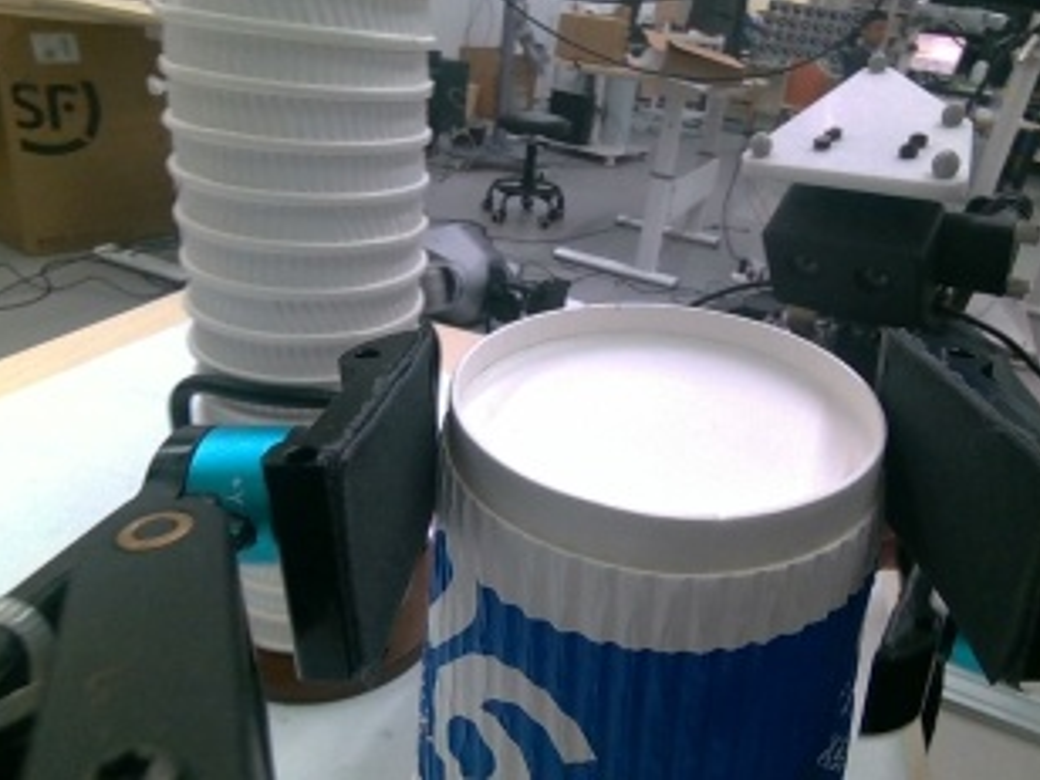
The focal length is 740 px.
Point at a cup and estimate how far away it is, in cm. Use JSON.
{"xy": [660, 528], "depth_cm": 7.5}
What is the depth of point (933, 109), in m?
0.191
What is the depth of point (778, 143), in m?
0.189
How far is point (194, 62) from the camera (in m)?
0.199
